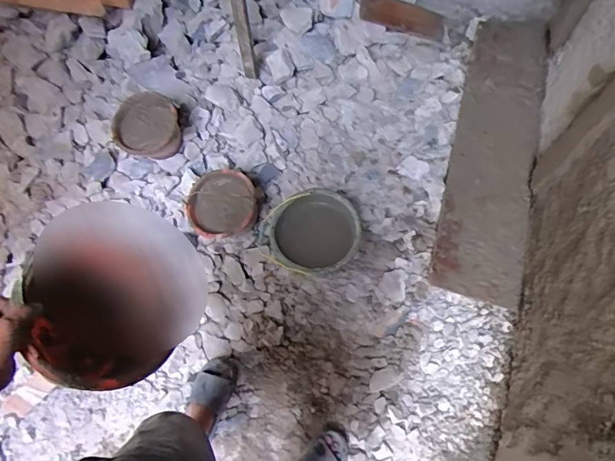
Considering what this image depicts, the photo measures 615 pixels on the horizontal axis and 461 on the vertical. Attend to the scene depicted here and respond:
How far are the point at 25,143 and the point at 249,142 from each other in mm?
1079

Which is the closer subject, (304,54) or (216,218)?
(216,218)

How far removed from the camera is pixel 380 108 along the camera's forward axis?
193.2cm

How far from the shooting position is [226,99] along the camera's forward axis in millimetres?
1851

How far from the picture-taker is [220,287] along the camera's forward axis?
1.569 m

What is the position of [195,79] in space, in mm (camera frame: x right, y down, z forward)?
(-519, -699, 2003)

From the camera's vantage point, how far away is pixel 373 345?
142.7cm

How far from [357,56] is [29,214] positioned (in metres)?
1.579

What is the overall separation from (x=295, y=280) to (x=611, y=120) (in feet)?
3.385

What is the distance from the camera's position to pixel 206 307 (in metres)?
1.546

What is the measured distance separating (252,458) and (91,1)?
227.1 cm

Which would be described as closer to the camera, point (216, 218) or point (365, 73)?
point (216, 218)

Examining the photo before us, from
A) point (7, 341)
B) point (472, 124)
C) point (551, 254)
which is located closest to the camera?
point (7, 341)

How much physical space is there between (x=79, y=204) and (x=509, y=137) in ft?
5.939

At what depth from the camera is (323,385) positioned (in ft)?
4.619

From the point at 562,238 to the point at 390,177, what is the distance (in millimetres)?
655

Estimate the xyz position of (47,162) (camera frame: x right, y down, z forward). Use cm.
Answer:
(-115.5, -30.5, 192.9)

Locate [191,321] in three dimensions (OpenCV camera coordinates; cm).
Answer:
(-41.6, 32.6, 154.9)

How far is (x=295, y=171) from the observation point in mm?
1729

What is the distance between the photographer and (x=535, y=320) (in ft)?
4.001

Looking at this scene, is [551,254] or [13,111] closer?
[551,254]

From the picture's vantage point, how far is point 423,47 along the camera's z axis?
2129 millimetres

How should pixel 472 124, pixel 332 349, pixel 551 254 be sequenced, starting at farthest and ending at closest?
1. pixel 472 124
2. pixel 332 349
3. pixel 551 254
